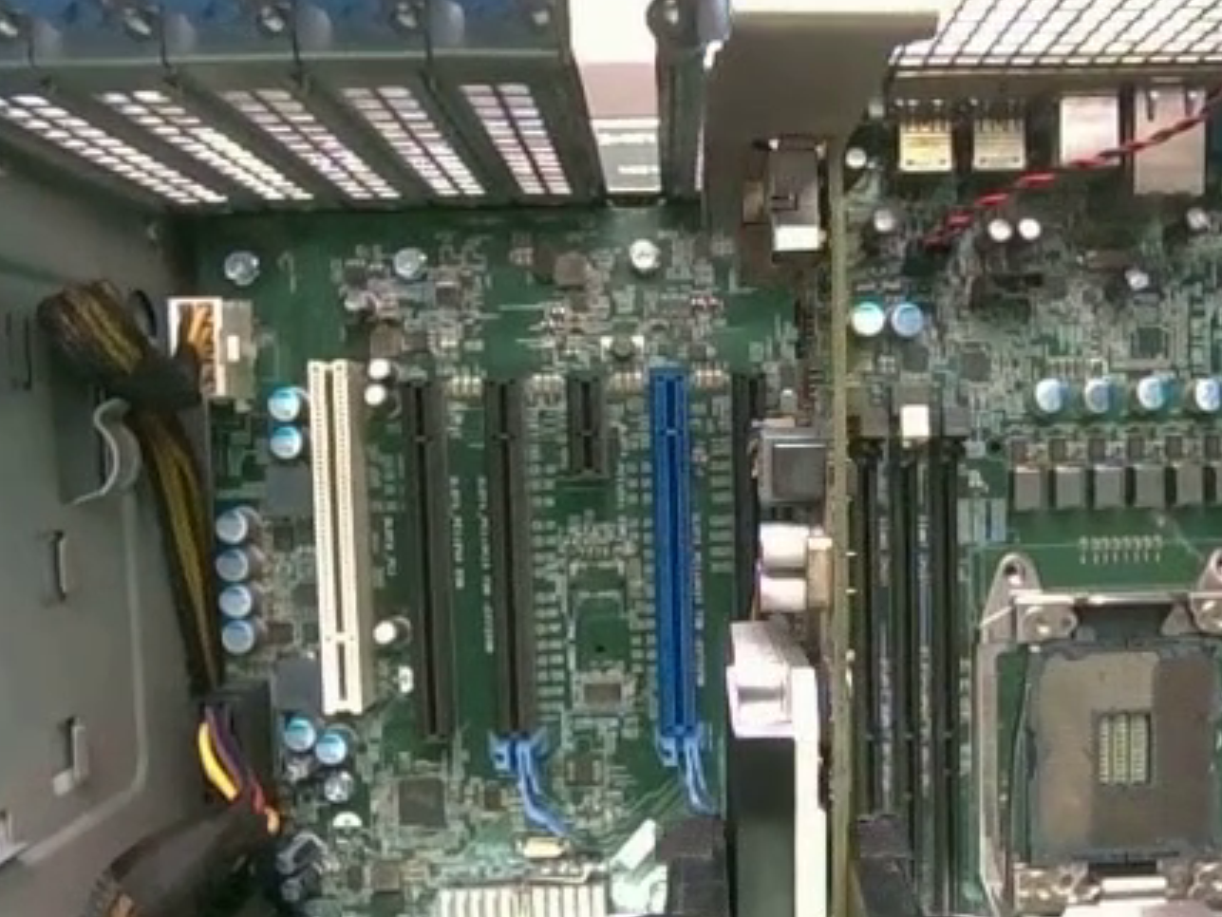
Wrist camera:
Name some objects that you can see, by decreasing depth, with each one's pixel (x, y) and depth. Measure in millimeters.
black pcie slot: [944, 588], 287 mm
black pcie slot: [904, 465], 282 mm
blue capacitor: [1152, 394], 281 mm
black pcie slot: [867, 459], 279 mm
blue capacitor: [331, 747], 279 mm
black pcie slot: [431, 639], 279 mm
blue capacitor: [300, 736], 278 mm
black pcie slot: [508, 508], 278 mm
blue capacitor: [907, 320], 278 mm
black pcie slot: [747, 408], 277 mm
blue pcie slot: [670, 459], 277 mm
blue capacitor: [235, 599], 277 mm
blue capacitor: [286, 405], 275 mm
white pci slot: [334, 388], 269 mm

